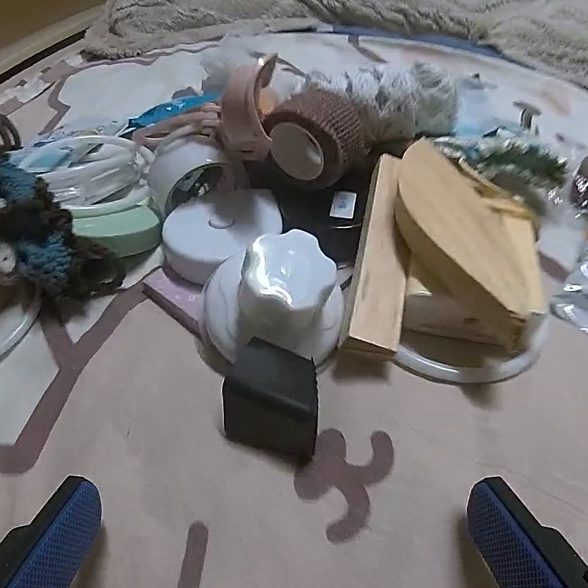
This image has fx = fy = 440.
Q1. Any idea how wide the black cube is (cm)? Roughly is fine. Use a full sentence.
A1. To grasp the black cube, the gripper must open about 3 centimetres.

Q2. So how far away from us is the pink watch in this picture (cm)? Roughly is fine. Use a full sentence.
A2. In camera coordinates, the pink watch has a depth of 14 centimetres.

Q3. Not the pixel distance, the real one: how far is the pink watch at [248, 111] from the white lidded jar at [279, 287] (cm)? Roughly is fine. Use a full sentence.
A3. distance from the pink watch to the white lidded jar is roughly 7 centimetres

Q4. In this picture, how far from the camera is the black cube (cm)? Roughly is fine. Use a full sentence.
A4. The distance from the camera to the black cube is 12 centimetres.

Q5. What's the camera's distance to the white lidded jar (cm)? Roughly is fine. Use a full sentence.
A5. The white lidded jar has a depth from the camera of 12 centimetres.

